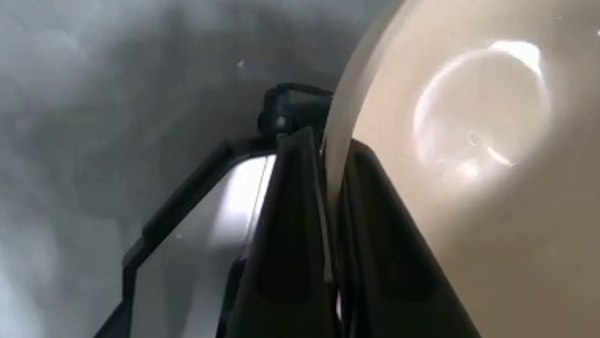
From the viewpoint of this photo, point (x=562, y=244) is 17 centimetres away.
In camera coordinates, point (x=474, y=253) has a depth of 17 centimetres.
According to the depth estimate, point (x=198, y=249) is 46 centimetres from the camera.
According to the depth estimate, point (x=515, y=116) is 17 centimetres from the camera.
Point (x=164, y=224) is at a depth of 46 centimetres.
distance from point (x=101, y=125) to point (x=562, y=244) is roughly 56 centimetres
